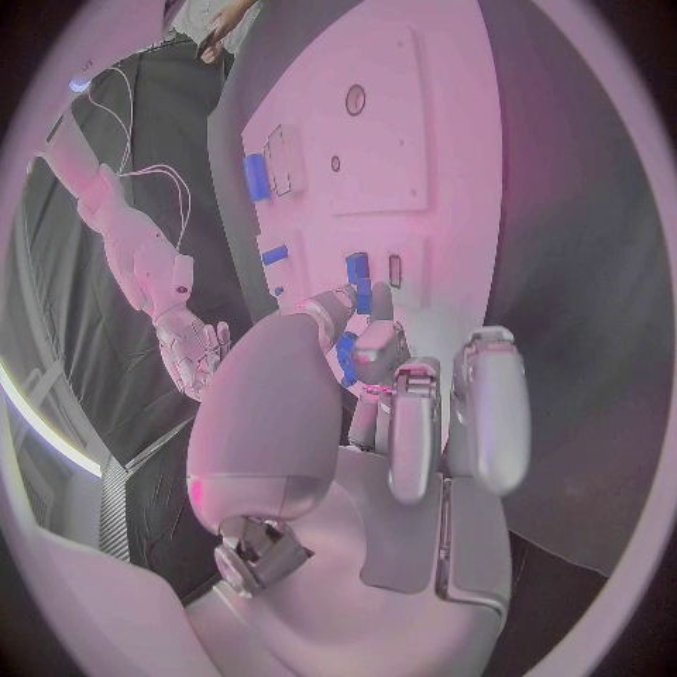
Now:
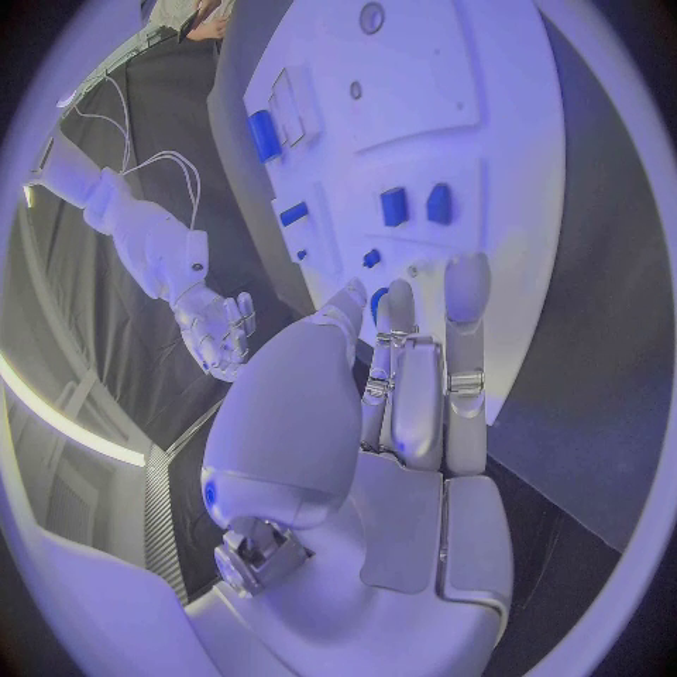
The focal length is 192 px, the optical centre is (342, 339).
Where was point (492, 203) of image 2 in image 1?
[435, 273]
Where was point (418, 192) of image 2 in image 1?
[377, 259]
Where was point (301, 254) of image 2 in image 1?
[278, 290]
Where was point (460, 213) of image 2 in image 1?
[407, 281]
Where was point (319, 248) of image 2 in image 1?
[295, 289]
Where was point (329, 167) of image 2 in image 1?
[309, 222]
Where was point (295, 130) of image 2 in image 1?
[283, 184]
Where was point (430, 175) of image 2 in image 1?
[387, 246]
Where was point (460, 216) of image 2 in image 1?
[407, 283]
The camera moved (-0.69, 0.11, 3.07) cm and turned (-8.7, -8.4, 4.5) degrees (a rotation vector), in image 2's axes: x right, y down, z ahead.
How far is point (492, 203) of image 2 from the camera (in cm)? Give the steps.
Match in image 1: (435, 273)
Lens distortion: too large to triangulate
Depth ≈ 8.9 cm
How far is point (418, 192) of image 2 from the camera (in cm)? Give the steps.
Match in image 1: (377, 259)
Lens distortion: too large to triangulate
Depth ≈ 12.2 cm
